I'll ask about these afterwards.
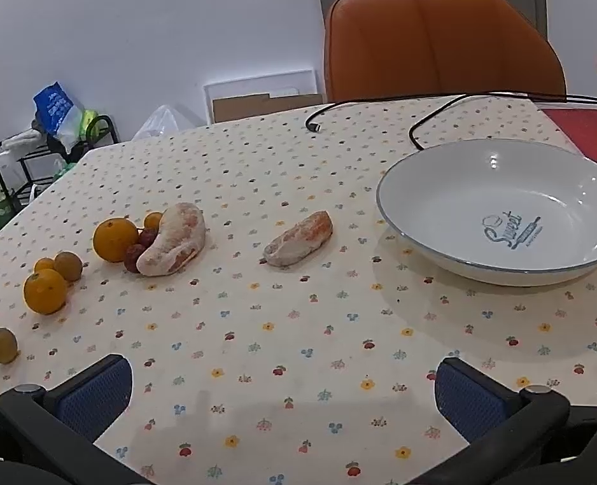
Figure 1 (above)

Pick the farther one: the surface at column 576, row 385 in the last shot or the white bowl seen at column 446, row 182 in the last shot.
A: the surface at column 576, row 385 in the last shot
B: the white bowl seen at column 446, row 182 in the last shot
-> B: the white bowl seen at column 446, row 182 in the last shot
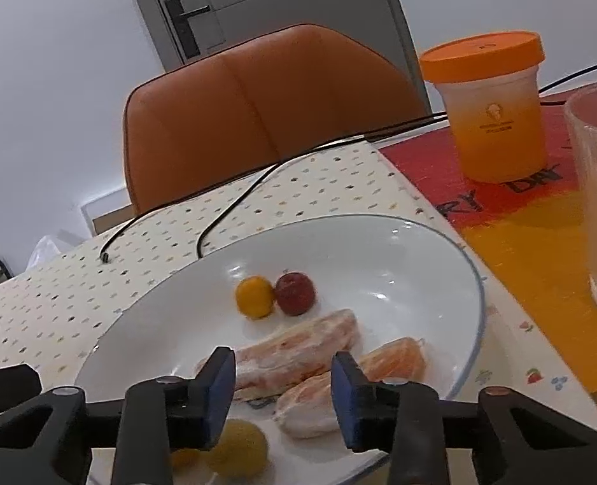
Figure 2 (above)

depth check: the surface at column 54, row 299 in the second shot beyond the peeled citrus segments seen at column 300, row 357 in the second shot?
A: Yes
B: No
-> A: Yes
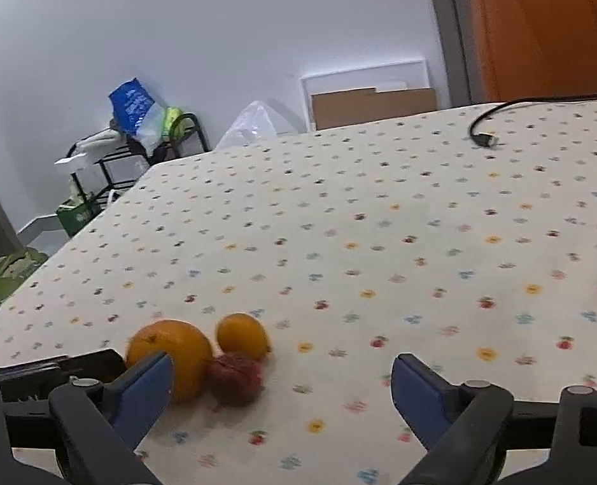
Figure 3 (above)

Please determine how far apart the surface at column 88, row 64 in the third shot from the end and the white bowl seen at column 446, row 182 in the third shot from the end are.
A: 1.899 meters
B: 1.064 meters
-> A: 1.899 meters
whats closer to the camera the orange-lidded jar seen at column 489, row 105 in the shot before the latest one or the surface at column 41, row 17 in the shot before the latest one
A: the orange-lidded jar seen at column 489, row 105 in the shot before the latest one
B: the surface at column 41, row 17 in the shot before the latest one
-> A: the orange-lidded jar seen at column 489, row 105 in the shot before the latest one
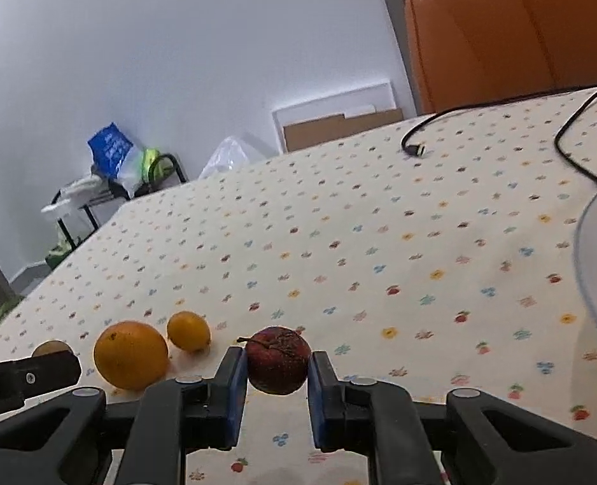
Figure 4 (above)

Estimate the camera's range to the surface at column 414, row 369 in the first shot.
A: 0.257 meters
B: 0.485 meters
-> A: 0.257 meters
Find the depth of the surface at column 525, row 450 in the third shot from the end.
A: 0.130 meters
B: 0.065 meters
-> B: 0.065 meters
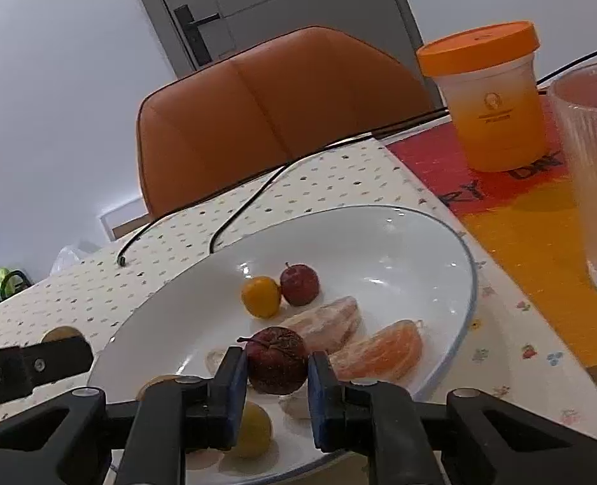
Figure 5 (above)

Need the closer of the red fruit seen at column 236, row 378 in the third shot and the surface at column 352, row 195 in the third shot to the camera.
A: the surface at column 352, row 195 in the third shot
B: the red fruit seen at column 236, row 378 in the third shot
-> B: the red fruit seen at column 236, row 378 in the third shot
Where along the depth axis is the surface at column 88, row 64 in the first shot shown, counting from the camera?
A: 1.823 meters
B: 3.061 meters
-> A: 1.823 meters
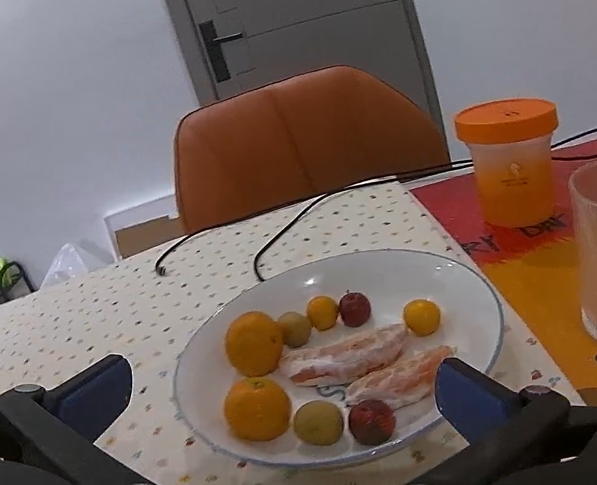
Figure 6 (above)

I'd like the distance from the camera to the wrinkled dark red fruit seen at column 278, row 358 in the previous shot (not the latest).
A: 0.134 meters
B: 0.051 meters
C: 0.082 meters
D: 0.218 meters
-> A: 0.134 meters
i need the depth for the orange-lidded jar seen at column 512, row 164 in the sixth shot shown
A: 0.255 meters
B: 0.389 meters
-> B: 0.389 meters
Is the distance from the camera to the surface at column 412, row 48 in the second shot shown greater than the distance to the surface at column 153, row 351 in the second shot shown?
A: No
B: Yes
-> B: Yes
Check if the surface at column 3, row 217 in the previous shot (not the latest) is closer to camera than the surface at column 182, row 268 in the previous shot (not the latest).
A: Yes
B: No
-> B: No
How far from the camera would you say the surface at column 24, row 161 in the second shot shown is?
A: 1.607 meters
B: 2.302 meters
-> A: 1.607 meters
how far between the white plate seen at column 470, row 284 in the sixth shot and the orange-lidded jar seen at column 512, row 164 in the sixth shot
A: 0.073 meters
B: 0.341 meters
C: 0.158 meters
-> C: 0.158 meters
